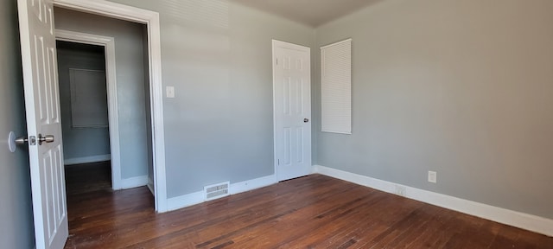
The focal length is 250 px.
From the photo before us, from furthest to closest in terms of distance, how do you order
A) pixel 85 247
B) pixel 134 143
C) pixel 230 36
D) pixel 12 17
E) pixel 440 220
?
pixel 134 143 > pixel 230 36 > pixel 440 220 > pixel 85 247 > pixel 12 17

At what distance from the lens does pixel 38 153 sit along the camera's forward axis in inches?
55.2

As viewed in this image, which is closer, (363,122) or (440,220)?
(440,220)

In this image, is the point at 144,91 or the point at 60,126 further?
the point at 144,91

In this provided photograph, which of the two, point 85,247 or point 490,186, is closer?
point 85,247

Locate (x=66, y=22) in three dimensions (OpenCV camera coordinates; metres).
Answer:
(-2.54, -1.24, 3.03)

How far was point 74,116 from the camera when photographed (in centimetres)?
529

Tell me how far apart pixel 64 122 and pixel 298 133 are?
4976 millimetres

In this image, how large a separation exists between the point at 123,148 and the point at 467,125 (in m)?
4.18

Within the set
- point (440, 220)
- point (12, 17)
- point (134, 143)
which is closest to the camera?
point (12, 17)

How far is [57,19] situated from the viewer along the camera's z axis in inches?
117

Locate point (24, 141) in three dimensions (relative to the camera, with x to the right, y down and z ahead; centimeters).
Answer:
(-145, 10, 143)

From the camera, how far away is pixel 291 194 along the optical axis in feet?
10.3

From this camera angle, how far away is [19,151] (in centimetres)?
155

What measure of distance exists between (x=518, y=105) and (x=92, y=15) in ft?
15.6

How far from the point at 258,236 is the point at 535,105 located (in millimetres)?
2564

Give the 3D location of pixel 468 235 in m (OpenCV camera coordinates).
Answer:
(1.60, 0.92, 2.07)

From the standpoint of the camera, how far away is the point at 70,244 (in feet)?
6.53

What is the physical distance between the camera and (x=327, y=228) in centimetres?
222

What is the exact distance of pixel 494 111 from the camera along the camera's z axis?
90.2 inches

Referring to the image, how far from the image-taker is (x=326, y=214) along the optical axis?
2.50 meters

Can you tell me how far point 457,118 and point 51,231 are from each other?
11.4 feet

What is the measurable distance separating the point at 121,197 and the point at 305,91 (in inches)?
113
